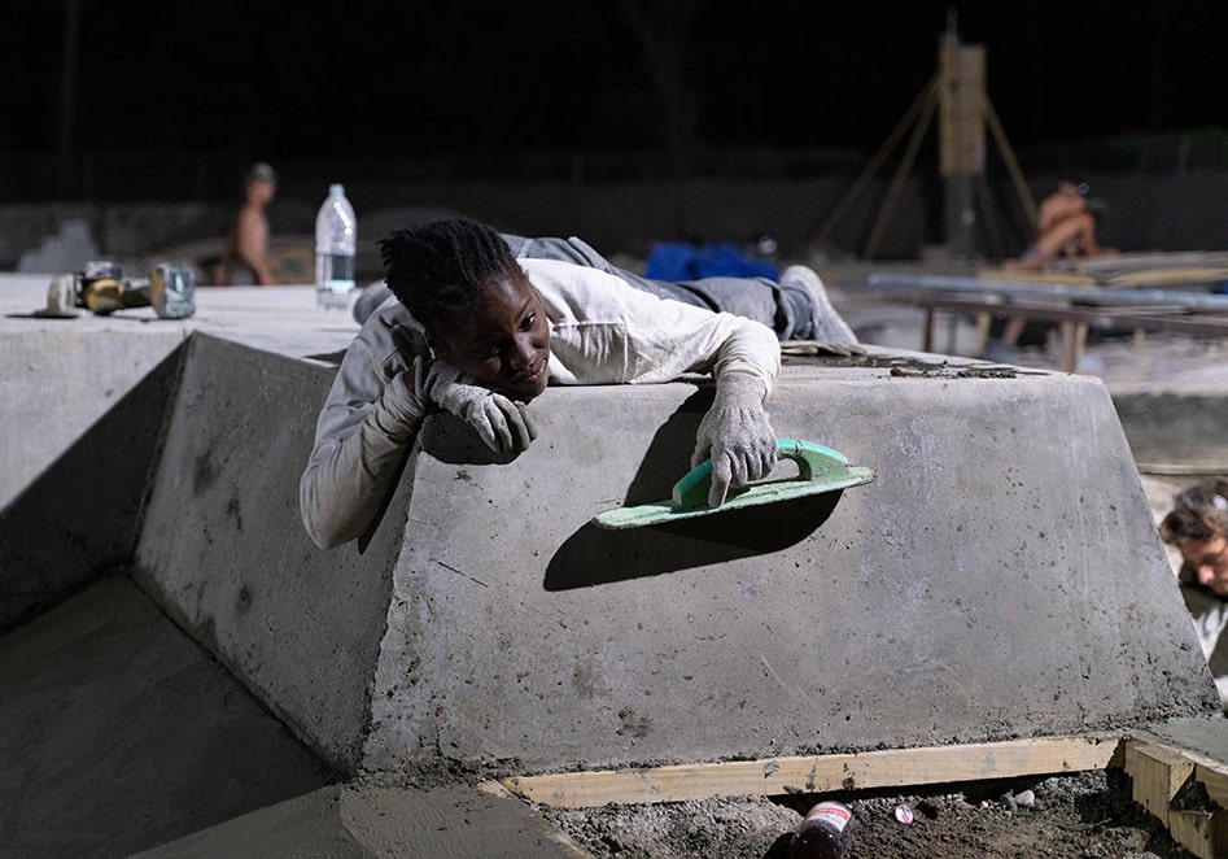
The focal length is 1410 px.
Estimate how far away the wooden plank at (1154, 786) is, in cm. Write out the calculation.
Edge pixels: (1126, 741), (1191, 778)
Actual span ≈ 16.9 cm
Span in pixels = √((1191 - 1126)² + (778 - 741)²) = 75 px
Distance = focal length × actual span / span in pixels = 1410 × 16.9 / 75 = 317.7 cm
